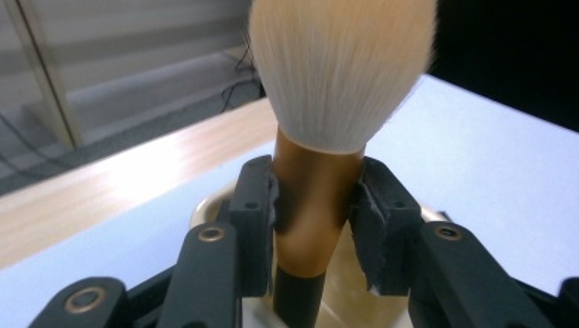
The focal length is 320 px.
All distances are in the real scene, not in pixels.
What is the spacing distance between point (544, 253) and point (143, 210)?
12.74 inches

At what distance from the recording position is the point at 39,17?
988mm

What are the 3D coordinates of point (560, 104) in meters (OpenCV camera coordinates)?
(0.626, -0.137, 0.755)

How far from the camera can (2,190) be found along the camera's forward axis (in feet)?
3.501

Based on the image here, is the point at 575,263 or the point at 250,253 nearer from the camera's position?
the point at 250,253

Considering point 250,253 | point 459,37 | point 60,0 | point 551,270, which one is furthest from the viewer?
point 60,0

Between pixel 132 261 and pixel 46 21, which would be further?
pixel 46 21

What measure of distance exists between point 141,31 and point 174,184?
1.202 meters

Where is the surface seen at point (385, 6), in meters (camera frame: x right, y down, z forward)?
(0.018, -0.030, 0.061)

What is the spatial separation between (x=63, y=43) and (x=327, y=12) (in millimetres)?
1336

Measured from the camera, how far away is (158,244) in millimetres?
227

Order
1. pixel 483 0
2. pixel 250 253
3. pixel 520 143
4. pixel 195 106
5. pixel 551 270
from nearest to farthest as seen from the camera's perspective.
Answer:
pixel 250 253 → pixel 551 270 → pixel 520 143 → pixel 483 0 → pixel 195 106

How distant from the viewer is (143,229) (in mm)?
236

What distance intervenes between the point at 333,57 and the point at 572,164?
17.30 inches

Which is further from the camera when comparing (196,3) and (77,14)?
(196,3)

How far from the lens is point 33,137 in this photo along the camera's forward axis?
4.020ft

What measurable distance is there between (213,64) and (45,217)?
1.739 metres

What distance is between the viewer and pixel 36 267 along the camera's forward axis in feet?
0.666

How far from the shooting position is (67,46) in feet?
3.571

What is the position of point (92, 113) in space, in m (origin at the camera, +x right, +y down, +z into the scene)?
(-0.863, -0.221, 1.380)

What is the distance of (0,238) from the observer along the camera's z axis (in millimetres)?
238

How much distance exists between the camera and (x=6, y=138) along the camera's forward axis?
111.1cm

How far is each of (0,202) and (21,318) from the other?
0.449 feet
